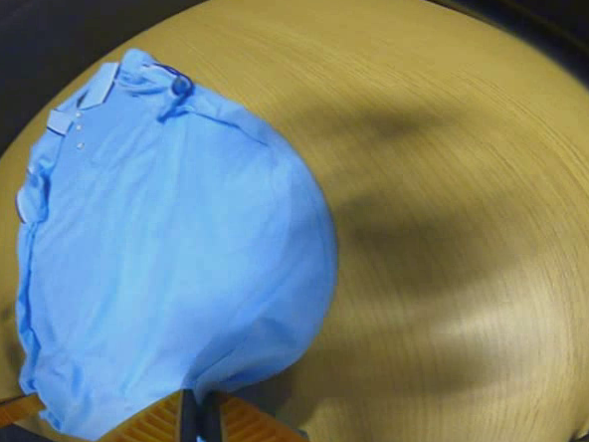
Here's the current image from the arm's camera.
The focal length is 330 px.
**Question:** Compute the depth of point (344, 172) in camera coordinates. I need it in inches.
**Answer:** 7.5

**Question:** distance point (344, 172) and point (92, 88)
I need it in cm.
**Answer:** 36.8

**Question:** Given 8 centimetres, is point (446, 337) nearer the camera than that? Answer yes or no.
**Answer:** No.

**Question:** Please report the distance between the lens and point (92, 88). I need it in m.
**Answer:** 0.334

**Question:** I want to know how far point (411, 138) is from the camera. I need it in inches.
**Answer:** 7.1

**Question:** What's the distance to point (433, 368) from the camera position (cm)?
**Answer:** 14.3

